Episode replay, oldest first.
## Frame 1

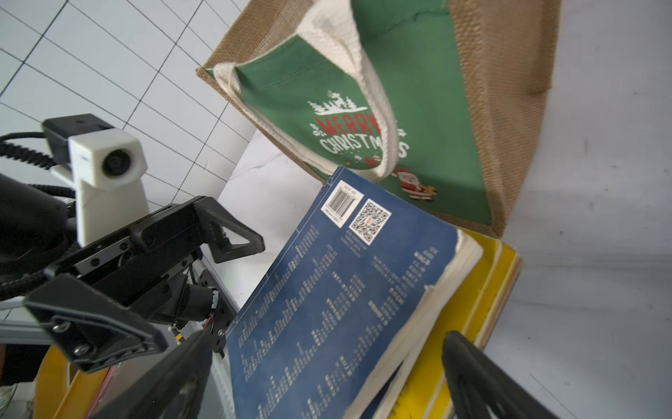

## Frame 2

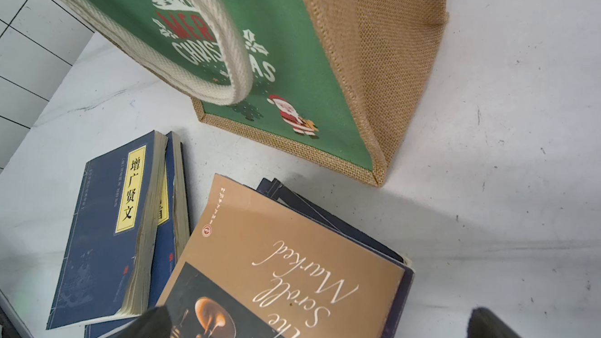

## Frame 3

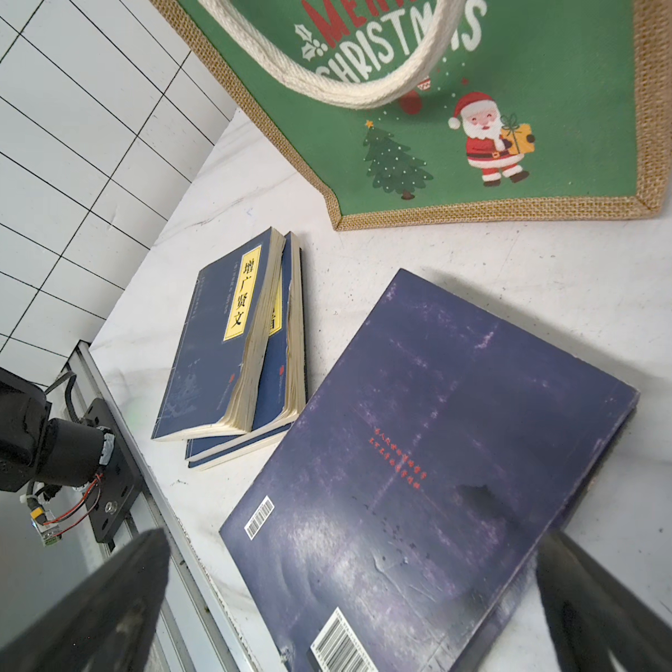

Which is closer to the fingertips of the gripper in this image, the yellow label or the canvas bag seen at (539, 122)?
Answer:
The canvas bag
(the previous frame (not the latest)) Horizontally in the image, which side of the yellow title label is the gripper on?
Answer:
Right
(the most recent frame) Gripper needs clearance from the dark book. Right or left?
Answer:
Left
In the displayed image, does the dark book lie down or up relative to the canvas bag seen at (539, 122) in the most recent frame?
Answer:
Down
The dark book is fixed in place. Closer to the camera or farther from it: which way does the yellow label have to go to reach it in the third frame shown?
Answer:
Closer
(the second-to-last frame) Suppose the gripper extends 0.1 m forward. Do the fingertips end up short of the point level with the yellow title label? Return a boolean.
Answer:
True
